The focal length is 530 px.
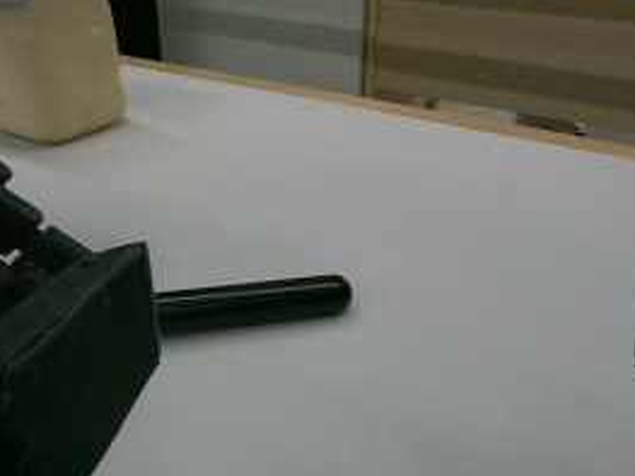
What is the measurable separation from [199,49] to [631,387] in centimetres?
180.0

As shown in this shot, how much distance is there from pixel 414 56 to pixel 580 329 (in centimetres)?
139.7

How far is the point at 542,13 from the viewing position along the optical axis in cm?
126.8

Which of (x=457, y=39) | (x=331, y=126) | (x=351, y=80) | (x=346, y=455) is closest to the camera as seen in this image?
(x=346, y=455)

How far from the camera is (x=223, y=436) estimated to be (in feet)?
0.575

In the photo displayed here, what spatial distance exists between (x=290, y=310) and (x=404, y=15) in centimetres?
140.8

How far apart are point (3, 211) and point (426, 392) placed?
17.0cm

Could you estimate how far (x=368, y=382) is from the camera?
195 millimetres

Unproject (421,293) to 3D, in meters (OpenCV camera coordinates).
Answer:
(0.048, 0.026, 0.241)

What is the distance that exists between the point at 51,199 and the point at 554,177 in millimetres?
318

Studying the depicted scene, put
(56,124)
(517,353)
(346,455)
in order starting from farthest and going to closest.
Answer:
1. (56,124)
2. (517,353)
3. (346,455)

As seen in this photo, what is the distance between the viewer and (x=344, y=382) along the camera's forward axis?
7.67 inches

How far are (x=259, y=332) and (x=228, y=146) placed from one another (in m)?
0.202

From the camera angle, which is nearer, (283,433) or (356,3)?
(283,433)

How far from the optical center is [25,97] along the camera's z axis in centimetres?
35.9

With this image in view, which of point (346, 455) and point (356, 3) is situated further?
point (356, 3)

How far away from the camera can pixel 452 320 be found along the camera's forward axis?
0.737 feet

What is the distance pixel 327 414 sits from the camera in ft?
0.599

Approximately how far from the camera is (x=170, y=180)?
338mm

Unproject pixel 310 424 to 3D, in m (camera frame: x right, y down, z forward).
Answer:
(-0.002, 0.063, 0.179)

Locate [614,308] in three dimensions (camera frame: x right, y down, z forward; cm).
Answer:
(13.6, 3.2, 23.1)

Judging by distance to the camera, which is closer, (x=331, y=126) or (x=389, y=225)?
(x=389, y=225)

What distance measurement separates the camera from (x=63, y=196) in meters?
0.316
